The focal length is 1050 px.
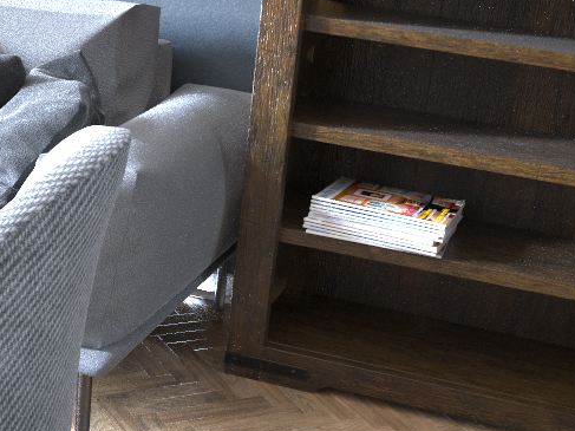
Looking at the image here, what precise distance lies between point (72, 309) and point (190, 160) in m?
0.99

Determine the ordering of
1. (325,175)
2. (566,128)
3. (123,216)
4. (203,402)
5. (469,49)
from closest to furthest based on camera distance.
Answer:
(123,216), (469,49), (203,402), (566,128), (325,175)

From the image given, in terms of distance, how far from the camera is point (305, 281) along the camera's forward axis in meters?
2.75

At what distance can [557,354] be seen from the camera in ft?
8.36

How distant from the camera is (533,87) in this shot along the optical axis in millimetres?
2462

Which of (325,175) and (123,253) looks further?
(325,175)

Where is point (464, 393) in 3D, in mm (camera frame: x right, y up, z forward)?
(391, -394, 2301)

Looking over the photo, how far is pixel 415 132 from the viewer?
2.31 m

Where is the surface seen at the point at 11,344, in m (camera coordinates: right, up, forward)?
(-0.29, -0.13, 1.09)

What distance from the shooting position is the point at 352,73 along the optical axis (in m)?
2.57

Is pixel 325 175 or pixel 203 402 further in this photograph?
pixel 325 175

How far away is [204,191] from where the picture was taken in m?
2.20

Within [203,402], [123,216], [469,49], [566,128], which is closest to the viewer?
[123,216]

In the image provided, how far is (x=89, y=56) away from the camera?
242cm

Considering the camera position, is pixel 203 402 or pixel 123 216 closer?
pixel 123 216

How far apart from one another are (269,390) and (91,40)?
899 millimetres

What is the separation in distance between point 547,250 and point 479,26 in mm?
536

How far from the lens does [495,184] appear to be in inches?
100

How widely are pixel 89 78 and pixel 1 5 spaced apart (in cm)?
33

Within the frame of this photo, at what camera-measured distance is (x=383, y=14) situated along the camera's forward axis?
238cm

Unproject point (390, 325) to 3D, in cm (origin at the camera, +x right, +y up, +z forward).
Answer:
(26, -27, 261)

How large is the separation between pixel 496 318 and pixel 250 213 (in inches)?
28.8

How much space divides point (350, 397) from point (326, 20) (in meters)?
0.85
